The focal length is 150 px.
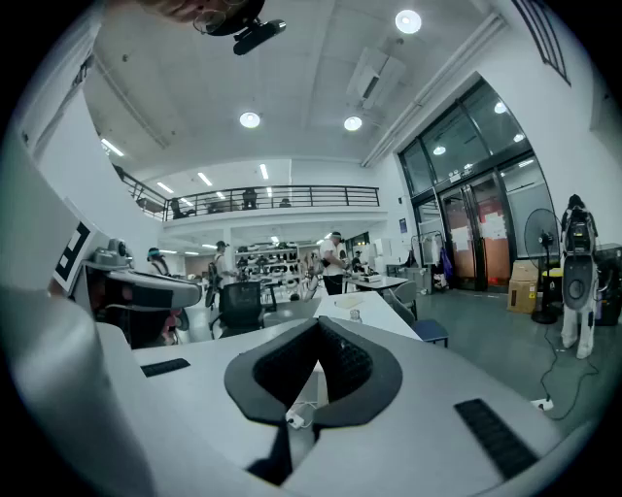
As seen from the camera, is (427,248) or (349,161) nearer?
(427,248)

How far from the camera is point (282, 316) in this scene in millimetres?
2937

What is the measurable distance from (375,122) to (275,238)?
4.645 metres

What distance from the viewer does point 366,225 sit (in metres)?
5.018

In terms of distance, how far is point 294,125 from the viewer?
329.1cm

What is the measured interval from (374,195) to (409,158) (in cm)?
166.6

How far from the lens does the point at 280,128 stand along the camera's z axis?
10.863 feet

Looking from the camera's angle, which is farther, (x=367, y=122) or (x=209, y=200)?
(x=209, y=200)

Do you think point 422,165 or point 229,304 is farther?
point 422,165

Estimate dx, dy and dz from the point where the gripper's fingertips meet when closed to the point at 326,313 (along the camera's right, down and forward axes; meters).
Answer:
(0.079, 0.457, 0.981)

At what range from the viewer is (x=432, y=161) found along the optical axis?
283.9 cm

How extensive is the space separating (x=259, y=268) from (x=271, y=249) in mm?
669

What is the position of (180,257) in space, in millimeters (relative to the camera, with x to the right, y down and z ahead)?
(-4523, 336, 3851)

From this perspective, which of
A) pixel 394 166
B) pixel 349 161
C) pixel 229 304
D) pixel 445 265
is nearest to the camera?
pixel 229 304

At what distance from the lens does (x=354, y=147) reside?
4.176 m

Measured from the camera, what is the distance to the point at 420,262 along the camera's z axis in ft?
11.459

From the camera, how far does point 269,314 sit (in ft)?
10.332

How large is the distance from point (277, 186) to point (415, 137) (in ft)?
14.204

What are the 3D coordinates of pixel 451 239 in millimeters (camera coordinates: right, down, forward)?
(3098, -192, 2694)

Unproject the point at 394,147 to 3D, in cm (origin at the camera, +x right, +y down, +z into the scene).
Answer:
(234.0, -305.4, 365.5)

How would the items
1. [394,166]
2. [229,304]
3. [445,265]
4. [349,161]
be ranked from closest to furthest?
[229,304]
[445,265]
[394,166]
[349,161]

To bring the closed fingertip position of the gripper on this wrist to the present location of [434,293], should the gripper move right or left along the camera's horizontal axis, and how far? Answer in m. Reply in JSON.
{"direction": "right", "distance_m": 2.761}

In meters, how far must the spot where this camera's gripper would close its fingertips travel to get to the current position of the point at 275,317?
3.257

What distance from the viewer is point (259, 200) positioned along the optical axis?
422.0cm

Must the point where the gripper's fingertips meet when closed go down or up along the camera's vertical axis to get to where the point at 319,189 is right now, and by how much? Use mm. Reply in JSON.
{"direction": "up", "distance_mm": 1890}

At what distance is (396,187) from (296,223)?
321.2cm

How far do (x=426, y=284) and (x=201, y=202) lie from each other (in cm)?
685.1
